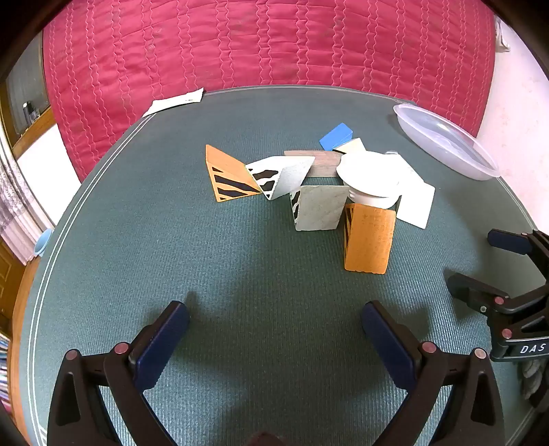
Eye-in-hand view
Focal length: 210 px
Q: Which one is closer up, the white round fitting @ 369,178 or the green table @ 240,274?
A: green table
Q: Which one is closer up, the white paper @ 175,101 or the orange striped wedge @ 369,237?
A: orange striped wedge
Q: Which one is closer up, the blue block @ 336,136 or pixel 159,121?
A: blue block @ 336,136
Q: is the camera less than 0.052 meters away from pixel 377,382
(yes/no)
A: No
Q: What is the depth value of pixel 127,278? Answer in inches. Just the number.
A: 4.7
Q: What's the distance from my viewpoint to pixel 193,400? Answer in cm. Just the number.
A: 7.7
